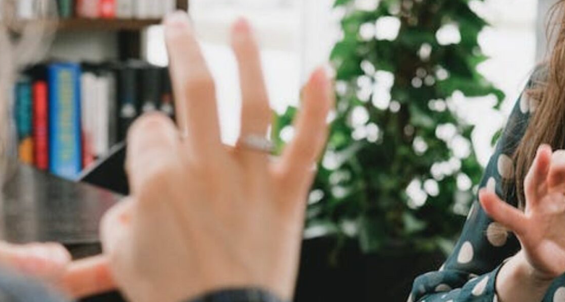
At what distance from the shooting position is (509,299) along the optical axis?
1580mm

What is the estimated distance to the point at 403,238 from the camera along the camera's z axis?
3523 millimetres

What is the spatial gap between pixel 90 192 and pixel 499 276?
3.74ft

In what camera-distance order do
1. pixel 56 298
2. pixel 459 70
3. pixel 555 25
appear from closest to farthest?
pixel 56 298 → pixel 555 25 → pixel 459 70

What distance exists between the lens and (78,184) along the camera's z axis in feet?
8.65

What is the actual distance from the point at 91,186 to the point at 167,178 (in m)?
1.94

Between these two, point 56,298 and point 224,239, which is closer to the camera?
point 56,298

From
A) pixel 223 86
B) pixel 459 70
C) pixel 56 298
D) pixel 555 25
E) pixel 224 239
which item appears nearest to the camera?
pixel 56 298

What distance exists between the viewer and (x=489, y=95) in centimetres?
350

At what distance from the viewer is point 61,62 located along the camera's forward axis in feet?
12.3

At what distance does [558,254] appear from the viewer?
1487 millimetres

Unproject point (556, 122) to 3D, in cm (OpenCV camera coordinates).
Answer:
(36, -4, 178)

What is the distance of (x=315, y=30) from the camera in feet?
15.4

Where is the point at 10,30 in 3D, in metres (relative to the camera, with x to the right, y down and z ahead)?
(-0.66, -0.29, 3.29)

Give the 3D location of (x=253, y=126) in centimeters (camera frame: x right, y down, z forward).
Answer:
(-2, -1, 74)

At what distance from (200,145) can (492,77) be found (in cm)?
380

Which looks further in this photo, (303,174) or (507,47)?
(507,47)

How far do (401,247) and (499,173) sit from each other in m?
1.70

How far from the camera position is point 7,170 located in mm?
2757

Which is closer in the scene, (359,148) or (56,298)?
(56,298)

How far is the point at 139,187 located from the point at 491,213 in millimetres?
740

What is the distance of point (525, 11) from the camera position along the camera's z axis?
4871mm

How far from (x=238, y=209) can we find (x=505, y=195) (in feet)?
3.72
